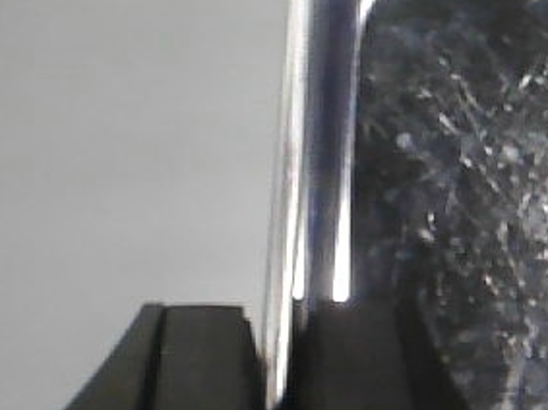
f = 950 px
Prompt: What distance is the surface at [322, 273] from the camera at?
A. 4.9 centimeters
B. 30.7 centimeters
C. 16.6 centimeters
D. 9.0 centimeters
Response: C.

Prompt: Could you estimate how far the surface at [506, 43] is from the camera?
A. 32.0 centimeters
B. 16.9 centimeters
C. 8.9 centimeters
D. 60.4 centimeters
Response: B.

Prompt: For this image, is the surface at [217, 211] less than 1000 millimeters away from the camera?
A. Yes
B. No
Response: B.

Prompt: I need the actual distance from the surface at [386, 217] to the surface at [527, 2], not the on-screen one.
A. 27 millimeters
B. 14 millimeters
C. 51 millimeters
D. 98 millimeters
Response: C.

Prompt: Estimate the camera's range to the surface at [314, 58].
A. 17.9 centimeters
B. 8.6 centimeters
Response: A.

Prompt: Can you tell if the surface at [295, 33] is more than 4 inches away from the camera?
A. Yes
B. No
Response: A.

